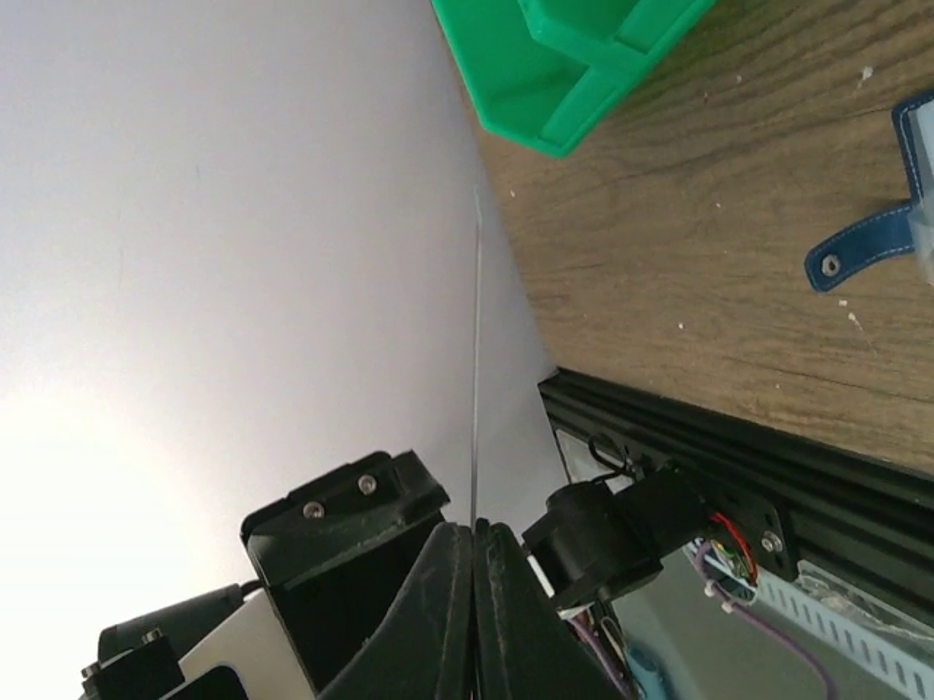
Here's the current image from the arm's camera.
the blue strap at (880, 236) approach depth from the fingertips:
18 centimetres
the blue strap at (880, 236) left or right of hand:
Right
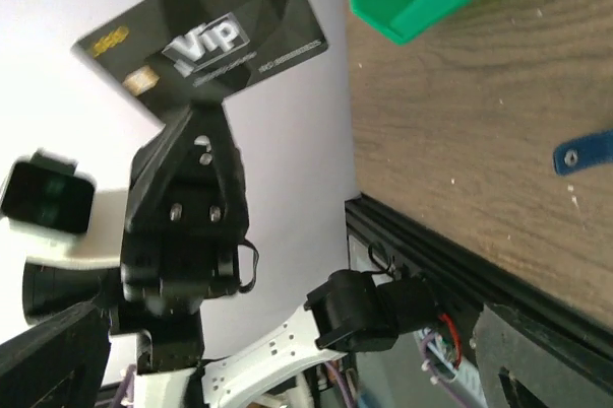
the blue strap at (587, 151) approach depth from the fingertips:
15 centimetres
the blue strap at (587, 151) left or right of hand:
Right
